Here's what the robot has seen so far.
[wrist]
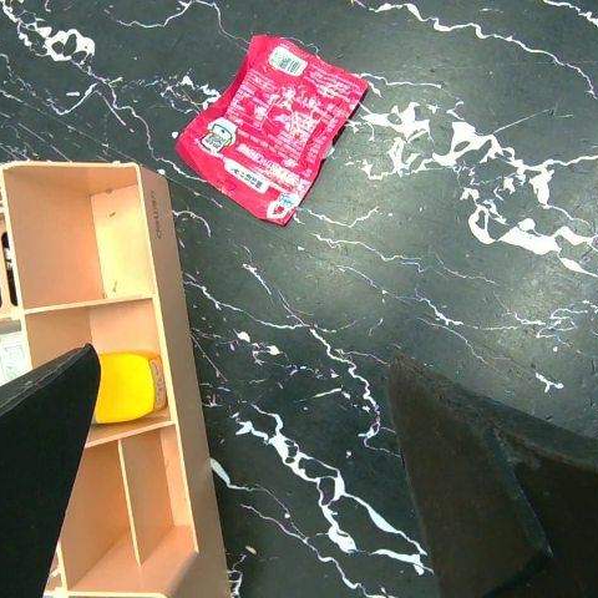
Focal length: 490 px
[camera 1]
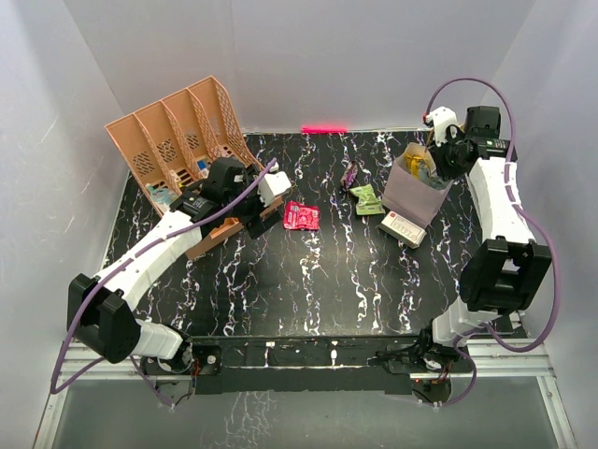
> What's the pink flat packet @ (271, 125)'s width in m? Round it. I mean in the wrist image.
0.08
